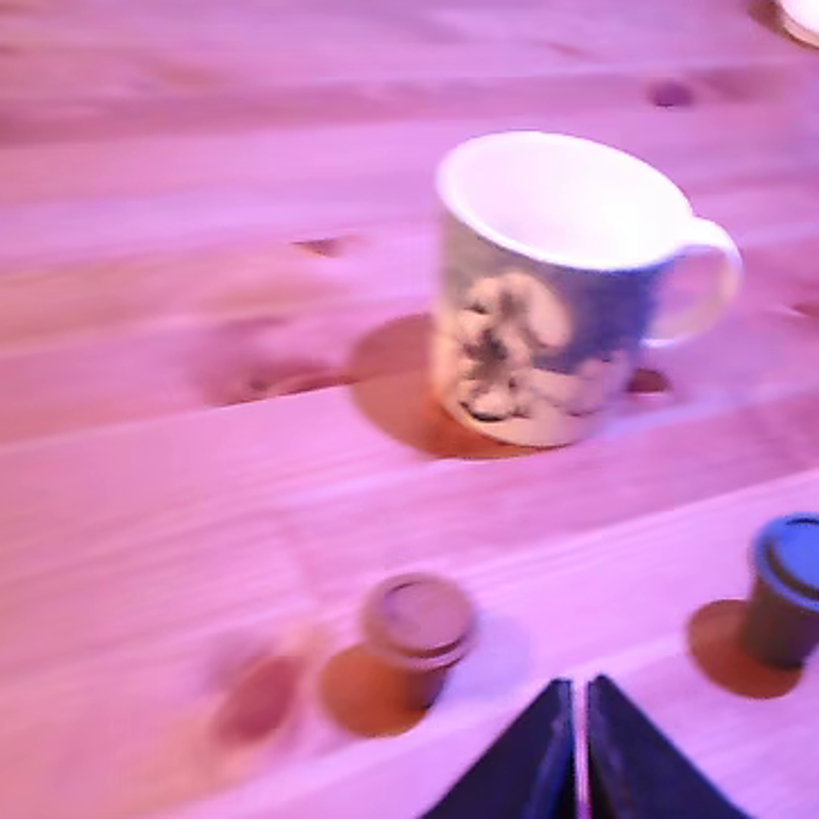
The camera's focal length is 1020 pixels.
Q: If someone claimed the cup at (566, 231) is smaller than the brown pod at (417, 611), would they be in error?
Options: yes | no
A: yes
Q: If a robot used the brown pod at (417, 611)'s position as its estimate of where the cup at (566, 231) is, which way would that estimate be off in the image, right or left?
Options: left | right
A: left
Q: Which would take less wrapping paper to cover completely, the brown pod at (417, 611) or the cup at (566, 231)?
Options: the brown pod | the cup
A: the brown pod
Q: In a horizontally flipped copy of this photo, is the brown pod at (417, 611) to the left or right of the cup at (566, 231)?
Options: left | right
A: right
